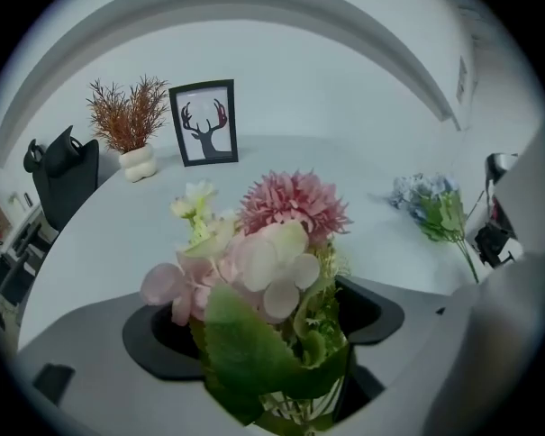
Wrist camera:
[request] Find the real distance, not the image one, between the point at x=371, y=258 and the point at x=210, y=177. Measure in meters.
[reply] Estimated: 0.330 meters.
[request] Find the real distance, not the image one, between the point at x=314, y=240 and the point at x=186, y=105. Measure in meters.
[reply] Estimated: 0.375 meters.
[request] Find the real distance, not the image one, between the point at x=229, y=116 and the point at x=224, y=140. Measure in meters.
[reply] Estimated: 0.060 meters.
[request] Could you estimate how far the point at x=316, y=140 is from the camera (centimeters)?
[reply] The depth is 62.4 centimeters.
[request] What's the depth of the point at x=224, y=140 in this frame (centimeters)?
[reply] The point at x=224, y=140 sits about 30.1 centimeters away.
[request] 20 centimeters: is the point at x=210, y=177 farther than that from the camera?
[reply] Yep
